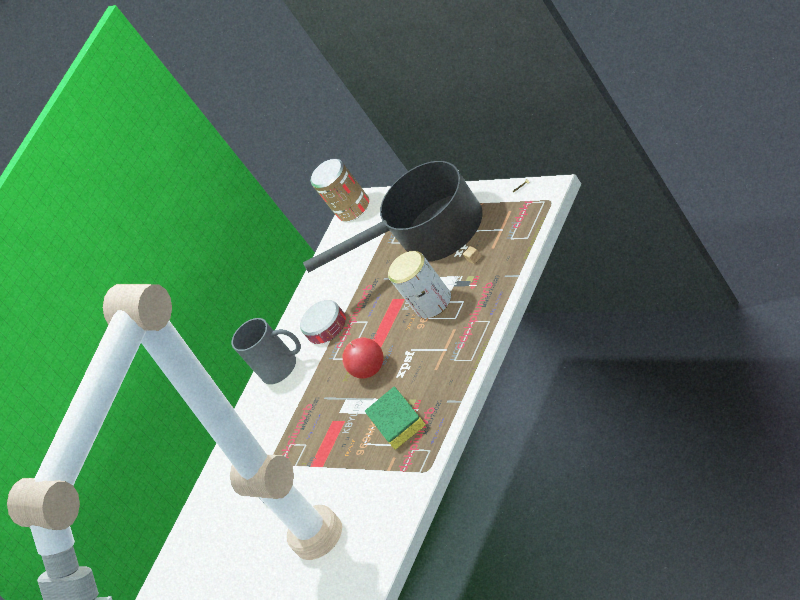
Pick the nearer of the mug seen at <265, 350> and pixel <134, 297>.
pixel <134, 297>
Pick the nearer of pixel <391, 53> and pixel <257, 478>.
pixel <257, 478>
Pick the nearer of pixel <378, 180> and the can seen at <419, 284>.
the can seen at <419, 284>
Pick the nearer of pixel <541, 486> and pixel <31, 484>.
pixel <31, 484>
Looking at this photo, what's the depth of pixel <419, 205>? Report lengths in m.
3.87 metres
